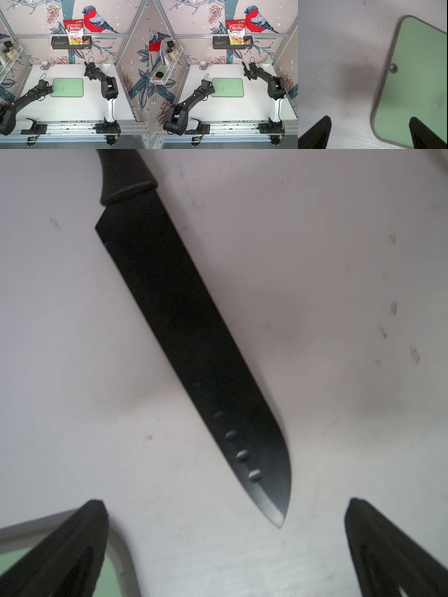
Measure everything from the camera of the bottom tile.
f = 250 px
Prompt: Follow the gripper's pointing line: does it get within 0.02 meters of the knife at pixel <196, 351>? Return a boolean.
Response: false

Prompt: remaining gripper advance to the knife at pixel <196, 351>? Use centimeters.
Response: The knife at pixel <196, 351> is 7.3 centimeters ahead.

